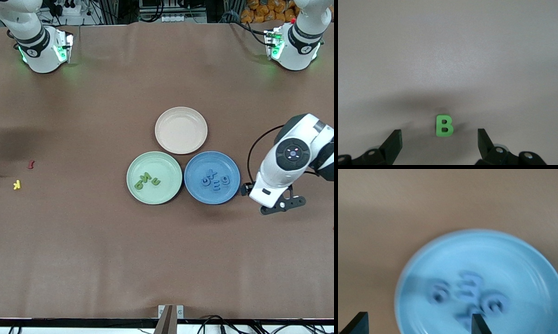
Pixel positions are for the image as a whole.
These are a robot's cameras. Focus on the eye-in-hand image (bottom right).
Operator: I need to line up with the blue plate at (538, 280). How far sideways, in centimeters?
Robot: From here, 14.7 cm to the right.
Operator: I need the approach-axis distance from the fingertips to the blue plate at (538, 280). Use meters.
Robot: Roughly 0.061 m ahead of the tips.
